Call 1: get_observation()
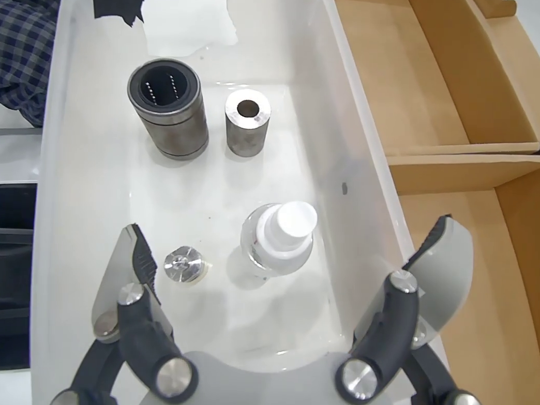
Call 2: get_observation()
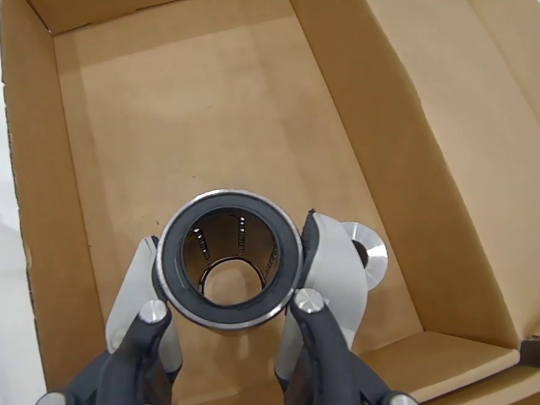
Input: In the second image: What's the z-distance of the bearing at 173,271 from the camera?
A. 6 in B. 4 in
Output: B.
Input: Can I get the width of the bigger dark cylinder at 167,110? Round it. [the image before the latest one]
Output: 2 in
